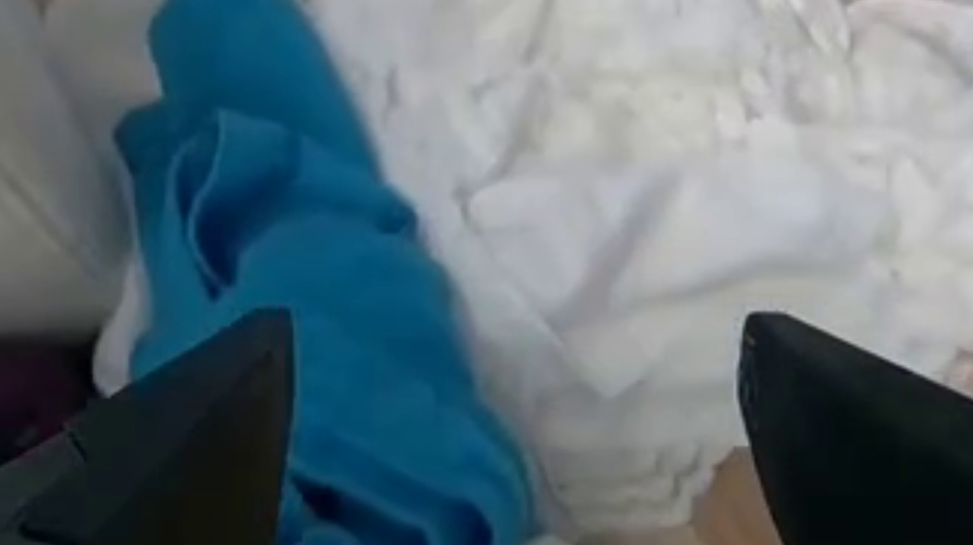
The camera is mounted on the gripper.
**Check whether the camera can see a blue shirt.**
yes

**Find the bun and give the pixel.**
No bun in view, so I can't say.

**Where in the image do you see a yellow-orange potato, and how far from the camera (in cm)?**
The camera can't see the yellow-orange potato from here.

